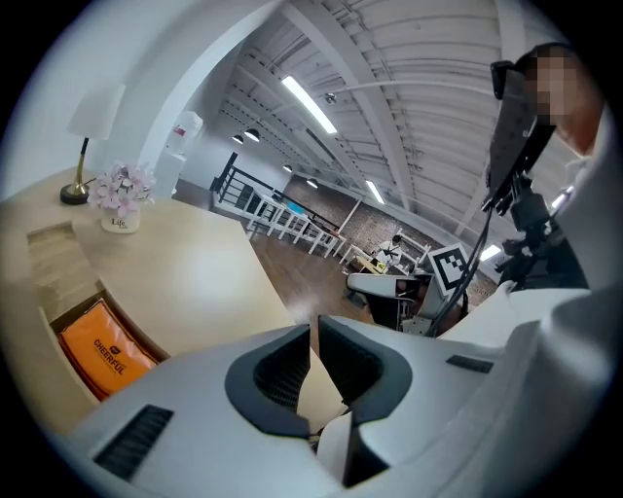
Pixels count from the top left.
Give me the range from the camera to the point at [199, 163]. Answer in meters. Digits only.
3.47
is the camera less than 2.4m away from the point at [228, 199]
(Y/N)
N
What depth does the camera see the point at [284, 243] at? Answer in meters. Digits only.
3.33
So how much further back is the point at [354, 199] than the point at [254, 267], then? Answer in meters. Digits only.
4.05
